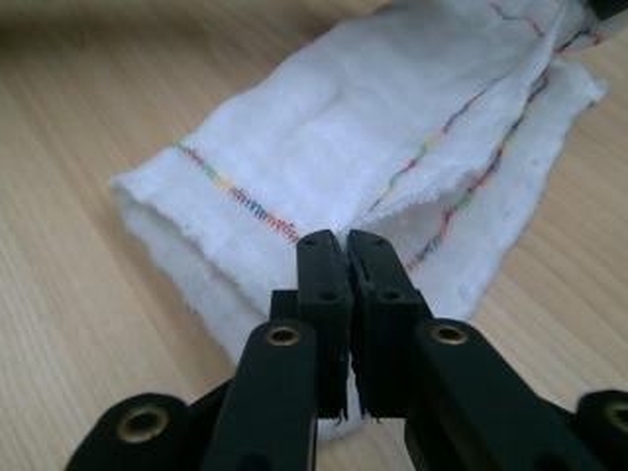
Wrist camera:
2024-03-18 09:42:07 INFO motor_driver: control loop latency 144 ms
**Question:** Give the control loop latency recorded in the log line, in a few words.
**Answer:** 144 ms

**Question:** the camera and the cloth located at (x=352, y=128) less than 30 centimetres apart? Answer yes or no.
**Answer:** yes

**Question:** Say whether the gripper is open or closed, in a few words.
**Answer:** It is closed.

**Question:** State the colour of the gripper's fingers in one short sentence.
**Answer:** The gripper's fingers are black.

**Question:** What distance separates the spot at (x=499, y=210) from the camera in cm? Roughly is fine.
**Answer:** approx. 21 centimetres

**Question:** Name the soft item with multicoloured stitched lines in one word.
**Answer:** Cloth

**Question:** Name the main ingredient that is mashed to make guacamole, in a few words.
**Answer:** Ripe avocado

